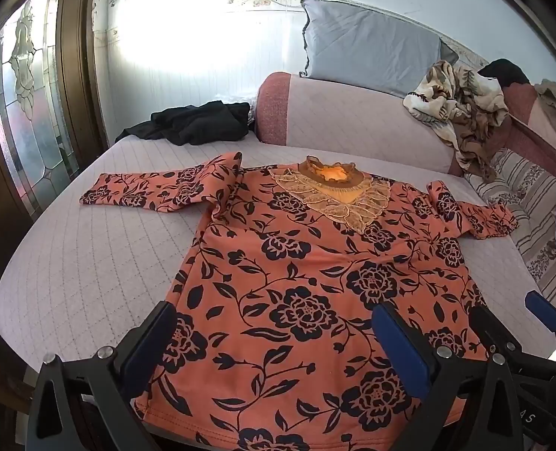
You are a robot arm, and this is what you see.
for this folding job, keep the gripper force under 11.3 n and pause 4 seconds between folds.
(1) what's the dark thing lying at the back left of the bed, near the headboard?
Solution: a crumpled black cloth or garment
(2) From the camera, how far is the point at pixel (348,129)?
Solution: I'd estimate 0.661 meters.
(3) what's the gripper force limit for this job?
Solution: the gripper force should stay under 11.3 n.
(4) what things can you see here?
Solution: a floral dress, a bed, a cushioned headboard, some crumpled cloths, black gripper parts
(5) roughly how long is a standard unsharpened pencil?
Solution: a standard new pencil is about 19 cm long.
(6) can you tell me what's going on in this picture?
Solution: a rust-colored dress with a dark floral print is laid out flat on a pale bed, with black gripper parts showing along the bottom of the view.
